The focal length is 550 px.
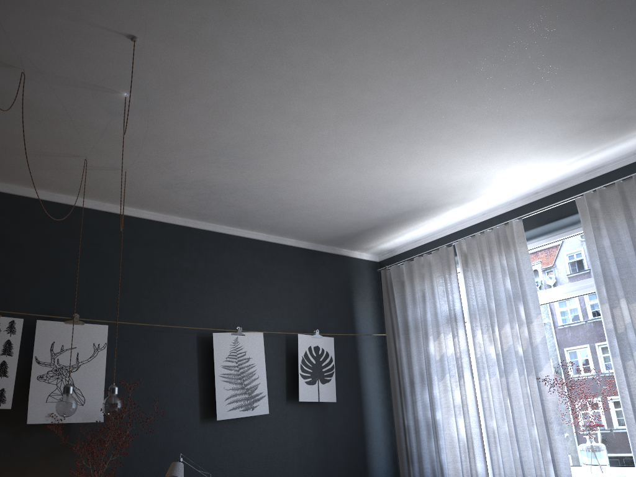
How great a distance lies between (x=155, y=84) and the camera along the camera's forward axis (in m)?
2.81

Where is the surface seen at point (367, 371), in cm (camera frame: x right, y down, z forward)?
(48, 120, 531)

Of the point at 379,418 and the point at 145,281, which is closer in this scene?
the point at 145,281

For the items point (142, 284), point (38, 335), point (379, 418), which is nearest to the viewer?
point (38, 335)

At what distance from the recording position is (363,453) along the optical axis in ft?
16.4

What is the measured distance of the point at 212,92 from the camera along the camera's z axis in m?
2.91

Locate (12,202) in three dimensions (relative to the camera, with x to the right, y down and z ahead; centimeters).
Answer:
(-209, -31, 378)

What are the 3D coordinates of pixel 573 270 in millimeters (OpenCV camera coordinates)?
(2026, 184, 4365)

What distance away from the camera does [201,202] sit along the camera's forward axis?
13.9ft

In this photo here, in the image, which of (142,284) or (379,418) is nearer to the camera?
(142,284)

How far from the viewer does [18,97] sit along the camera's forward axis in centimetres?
285

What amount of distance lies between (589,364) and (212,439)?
114 inches

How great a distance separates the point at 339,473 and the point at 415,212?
2.35 m

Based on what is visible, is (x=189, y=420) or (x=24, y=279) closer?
(x=24, y=279)

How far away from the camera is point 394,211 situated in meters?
4.66

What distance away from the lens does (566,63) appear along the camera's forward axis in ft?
9.37

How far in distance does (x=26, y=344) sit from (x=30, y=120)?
1.46m

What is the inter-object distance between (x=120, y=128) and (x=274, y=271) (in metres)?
2.14

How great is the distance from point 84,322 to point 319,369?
1.99 meters

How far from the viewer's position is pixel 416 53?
2.71 metres

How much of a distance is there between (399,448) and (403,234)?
77.0 inches

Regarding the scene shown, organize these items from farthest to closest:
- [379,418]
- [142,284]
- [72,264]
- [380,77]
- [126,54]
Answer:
[379,418], [142,284], [72,264], [380,77], [126,54]

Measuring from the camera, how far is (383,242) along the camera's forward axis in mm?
5419
